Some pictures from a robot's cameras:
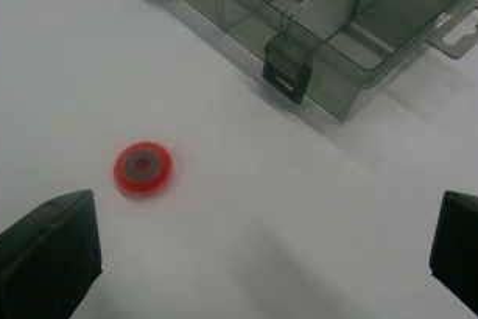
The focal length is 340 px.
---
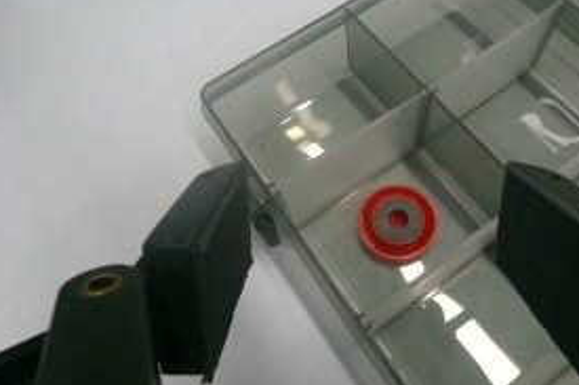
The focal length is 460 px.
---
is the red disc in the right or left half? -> Right.
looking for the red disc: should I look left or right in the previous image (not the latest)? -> Left.
